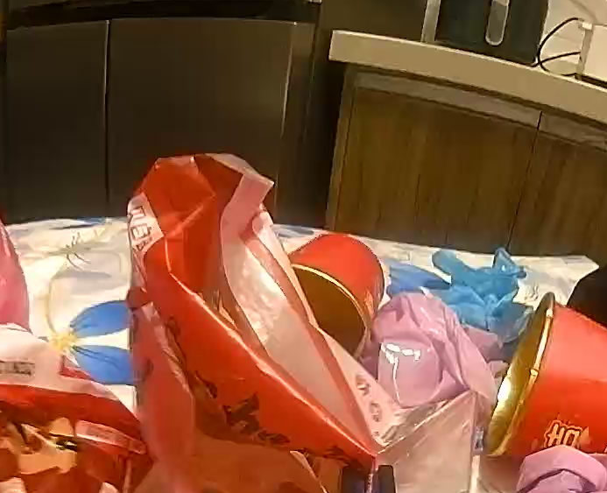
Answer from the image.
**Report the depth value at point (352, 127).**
Approximately 0.89 m.

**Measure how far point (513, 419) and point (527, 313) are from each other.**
Looks like 0.10 m.

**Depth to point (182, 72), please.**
Looks like 0.82 m.

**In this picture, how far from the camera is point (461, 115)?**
It's about 0.80 m away.

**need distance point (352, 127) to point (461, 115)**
Just about 0.18 m.

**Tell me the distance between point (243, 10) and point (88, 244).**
Somewhere around 0.52 m.

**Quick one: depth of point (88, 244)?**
0.37 m, roughly.

